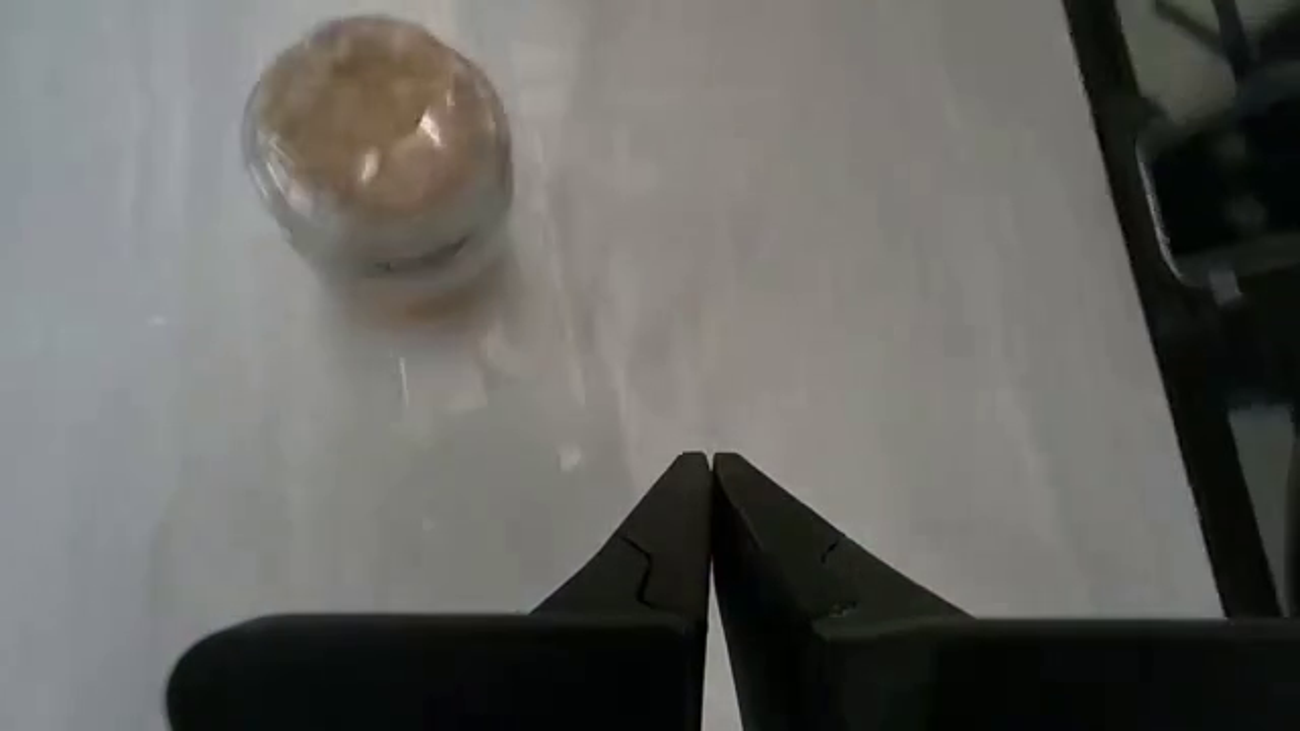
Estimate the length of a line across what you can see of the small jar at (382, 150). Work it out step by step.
True size ≈ 5.5 cm
Edge pixels: (244, 150), (508, 150)
Apparent size = 508 − 244 = 264 px
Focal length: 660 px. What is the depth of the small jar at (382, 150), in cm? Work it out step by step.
Depth = focal length × true size / apparent size = 660 × 5.5 / 264 = 13.8 cm
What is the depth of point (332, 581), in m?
0.132
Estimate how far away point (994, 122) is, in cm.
18.6
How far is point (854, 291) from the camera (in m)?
0.168
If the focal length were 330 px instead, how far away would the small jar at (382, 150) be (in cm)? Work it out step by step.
Depth = focal length × true size / apparent size = 330 × 5.5 / 264 = 6.9 cm
